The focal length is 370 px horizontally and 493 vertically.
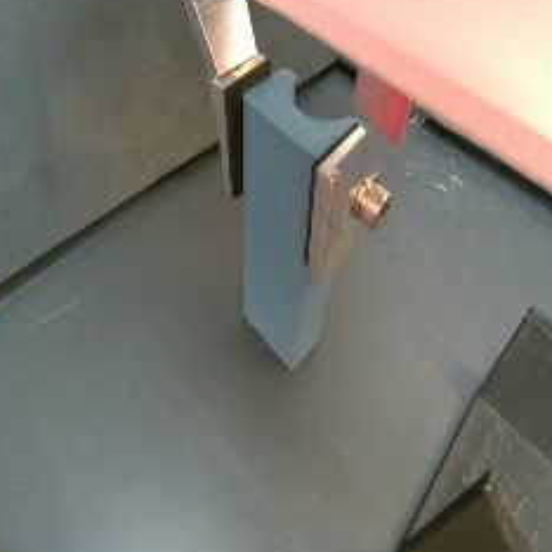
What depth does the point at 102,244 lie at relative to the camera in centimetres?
22.5

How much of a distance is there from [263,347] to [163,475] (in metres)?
0.068

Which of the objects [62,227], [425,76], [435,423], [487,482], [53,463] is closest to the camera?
[425,76]

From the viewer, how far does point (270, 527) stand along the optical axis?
6.08 inches

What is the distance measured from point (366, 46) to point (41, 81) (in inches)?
8.09

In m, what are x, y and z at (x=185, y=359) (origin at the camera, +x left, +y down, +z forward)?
(0.047, 0.033, 0.190)

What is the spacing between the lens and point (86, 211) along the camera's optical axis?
0.219 metres

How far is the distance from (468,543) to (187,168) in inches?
9.05

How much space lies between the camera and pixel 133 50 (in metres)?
0.234

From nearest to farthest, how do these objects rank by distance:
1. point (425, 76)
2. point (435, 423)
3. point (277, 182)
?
point (425, 76) → point (277, 182) → point (435, 423)

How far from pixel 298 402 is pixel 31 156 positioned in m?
0.179

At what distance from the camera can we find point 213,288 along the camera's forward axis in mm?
214

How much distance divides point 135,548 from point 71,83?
193 millimetres

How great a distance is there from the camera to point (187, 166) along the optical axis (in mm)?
265

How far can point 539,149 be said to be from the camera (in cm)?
5.9

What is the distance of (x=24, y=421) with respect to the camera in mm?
169

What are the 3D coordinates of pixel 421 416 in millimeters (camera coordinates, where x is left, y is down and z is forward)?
(-72, 53, 184)

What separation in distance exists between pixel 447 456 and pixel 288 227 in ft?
0.361

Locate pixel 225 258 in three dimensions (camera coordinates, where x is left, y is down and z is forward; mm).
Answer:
(31, -8, 226)

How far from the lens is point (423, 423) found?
18.2cm

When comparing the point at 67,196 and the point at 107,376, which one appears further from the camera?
the point at 67,196

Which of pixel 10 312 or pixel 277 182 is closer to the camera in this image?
pixel 277 182
